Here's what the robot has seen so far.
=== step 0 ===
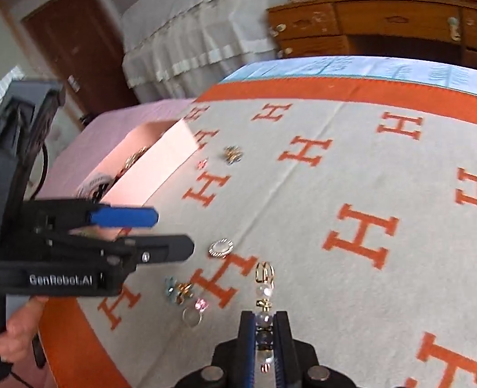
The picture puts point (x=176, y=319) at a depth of 19.1 cm.
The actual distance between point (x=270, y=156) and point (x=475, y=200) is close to 20.1 cm.
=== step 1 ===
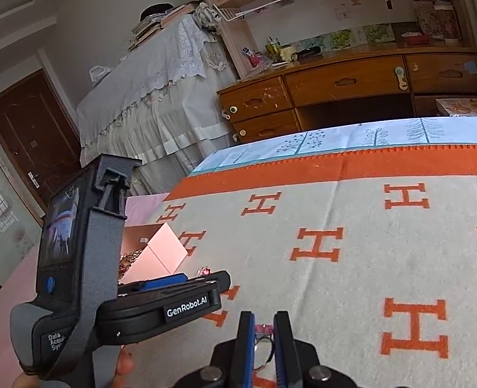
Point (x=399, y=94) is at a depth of 89.0 cm.
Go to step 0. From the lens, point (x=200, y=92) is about 165.7 cm away.
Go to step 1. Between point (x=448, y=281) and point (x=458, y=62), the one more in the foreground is point (x=448, y=281).
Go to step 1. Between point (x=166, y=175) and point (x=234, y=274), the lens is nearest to point (x=234, y=274).
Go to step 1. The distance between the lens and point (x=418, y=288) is 15.6 cm.
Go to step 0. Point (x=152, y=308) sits 20.9 cm from the camera.
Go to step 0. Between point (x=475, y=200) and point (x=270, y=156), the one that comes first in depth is point (x=475, y=200).
